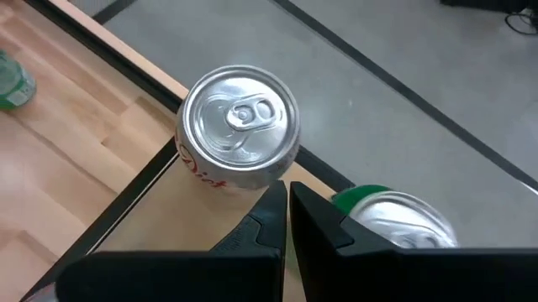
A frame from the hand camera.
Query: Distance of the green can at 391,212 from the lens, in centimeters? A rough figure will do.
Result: 12
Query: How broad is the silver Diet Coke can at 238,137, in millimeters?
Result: 56
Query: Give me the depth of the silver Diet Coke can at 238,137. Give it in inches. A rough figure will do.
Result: 5
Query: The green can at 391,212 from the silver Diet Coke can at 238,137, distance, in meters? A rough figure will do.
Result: 0.08
